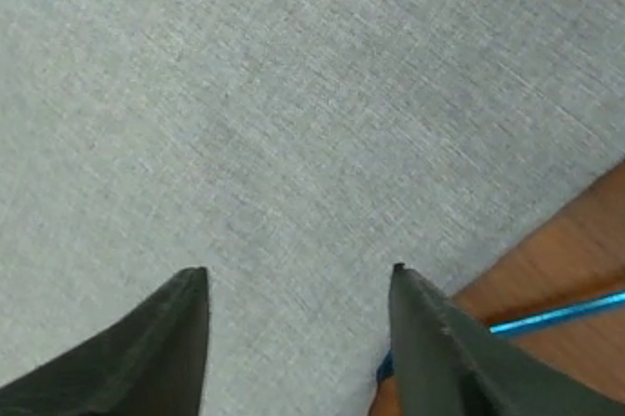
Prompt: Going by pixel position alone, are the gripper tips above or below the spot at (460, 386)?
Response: above

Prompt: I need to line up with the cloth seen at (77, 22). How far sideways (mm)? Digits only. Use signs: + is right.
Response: -85

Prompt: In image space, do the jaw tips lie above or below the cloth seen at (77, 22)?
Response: below

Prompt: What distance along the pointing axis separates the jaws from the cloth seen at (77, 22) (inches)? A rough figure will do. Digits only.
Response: 6

